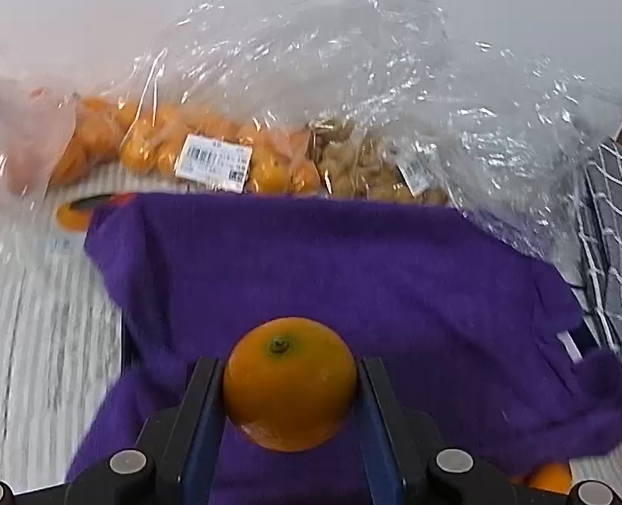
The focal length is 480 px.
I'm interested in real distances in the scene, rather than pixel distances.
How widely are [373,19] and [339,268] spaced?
0.775ft

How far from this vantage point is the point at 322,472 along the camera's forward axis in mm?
239

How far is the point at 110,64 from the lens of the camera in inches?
15.47

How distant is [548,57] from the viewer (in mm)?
524

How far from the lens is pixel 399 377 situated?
0.970 ft

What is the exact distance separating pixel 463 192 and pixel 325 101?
0.147 metres

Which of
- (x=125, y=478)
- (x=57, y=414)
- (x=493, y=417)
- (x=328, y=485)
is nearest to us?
(x=125, y=478)

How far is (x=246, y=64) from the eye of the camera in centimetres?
38.8

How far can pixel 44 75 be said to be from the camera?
0.383 m

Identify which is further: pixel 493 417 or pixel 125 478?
pixel 493 417

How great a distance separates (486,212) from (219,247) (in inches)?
8.85

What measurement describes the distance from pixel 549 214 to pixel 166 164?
342 mm

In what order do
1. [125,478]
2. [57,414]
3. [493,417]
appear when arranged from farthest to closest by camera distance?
[493,417]
[57,414]
[125,478]

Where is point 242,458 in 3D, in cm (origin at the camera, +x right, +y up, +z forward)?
(-3.5, -10.8, 23.3)

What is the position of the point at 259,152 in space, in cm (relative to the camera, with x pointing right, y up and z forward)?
(-4.2, 8.1, 38.5)

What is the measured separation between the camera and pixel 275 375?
0.341ft

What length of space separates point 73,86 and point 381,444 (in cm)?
43.2

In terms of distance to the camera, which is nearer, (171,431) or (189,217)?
(171,431)

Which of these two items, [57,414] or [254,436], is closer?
[254,436]

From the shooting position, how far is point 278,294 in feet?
1.055

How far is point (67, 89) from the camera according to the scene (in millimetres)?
391

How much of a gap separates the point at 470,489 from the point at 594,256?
0.429m

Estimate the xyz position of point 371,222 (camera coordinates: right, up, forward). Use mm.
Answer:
(47, 23, 369)
